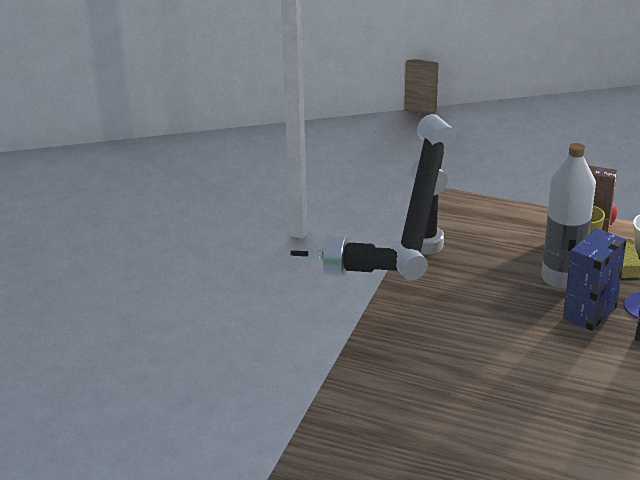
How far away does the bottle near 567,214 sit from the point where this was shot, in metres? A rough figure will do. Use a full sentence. The camera sees the bottle near 567,214 at a depth of 2.4 meters.
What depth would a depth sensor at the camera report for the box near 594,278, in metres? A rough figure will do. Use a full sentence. The camera sees the box near 594,278 at a depth of 2.4 meters.
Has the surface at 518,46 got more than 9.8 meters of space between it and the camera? No.
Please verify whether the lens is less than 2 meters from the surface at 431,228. No.
